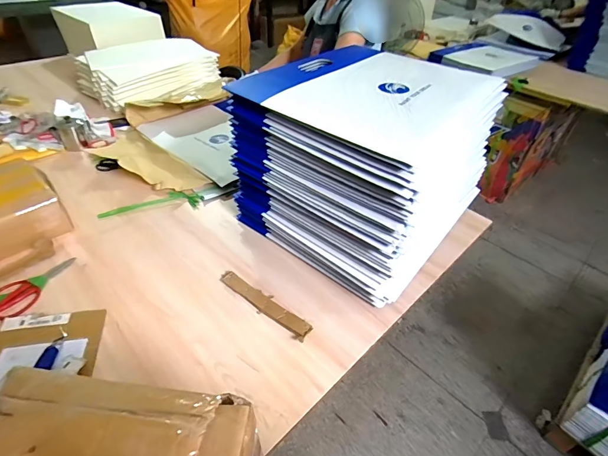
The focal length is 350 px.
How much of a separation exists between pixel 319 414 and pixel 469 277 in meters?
1.137

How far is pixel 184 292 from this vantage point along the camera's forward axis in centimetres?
79.5

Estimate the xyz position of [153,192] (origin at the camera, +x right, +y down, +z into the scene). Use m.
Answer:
(-0.452, -0.107, 1.052)

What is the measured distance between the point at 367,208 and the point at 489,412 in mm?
1206

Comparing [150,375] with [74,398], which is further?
[150,375]

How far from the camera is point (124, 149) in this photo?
119.0 centimetres

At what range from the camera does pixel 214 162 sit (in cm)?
120.0

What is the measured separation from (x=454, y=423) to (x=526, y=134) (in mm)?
1671

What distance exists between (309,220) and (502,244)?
1820 mm

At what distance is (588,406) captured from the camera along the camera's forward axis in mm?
1155

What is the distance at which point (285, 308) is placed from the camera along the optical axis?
2.554ft

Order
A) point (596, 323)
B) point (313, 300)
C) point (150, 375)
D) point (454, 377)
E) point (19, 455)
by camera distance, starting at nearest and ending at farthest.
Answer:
point (19, 455) → point (150, 375) → point (313, 300) → point (454, 377) → point (596, 323)

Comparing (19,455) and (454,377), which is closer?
(19,455)

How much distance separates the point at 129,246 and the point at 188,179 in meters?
0.290

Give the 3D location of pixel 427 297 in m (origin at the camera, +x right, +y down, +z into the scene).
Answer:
(0.643, 0.362, 1.835)

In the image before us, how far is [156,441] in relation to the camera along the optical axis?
362 mm

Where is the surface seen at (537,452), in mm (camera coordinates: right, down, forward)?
(863, 830, 1298)

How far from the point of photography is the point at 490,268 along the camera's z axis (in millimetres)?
2028

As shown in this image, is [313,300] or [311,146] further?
[313,300]

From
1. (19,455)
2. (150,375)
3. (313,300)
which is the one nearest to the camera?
(19,455)

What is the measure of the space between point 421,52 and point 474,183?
4.785 feet

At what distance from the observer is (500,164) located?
89.12 inches

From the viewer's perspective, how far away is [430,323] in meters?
1.723
